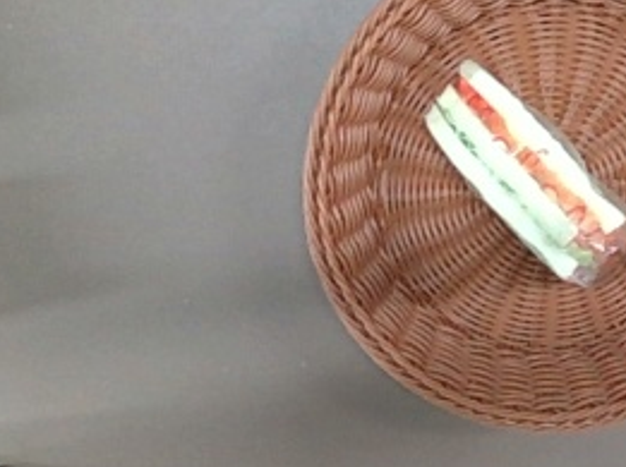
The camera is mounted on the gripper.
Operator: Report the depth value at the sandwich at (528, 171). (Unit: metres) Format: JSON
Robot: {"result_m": 0.496}
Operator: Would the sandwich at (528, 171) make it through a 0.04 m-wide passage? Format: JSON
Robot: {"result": false}
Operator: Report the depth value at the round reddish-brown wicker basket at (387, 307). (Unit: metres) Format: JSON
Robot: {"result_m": 0.581}
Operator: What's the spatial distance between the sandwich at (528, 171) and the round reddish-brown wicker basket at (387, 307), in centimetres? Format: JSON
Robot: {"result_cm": 13.7}
